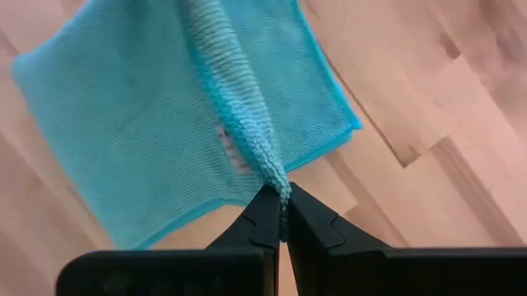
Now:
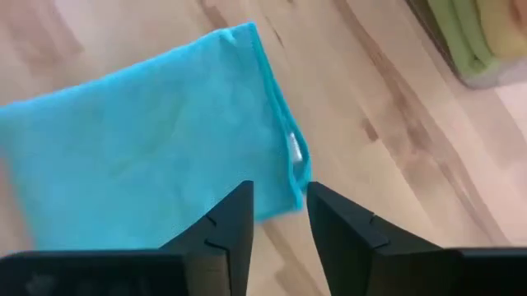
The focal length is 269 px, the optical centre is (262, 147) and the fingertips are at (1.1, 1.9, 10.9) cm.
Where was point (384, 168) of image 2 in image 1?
[466, 90]
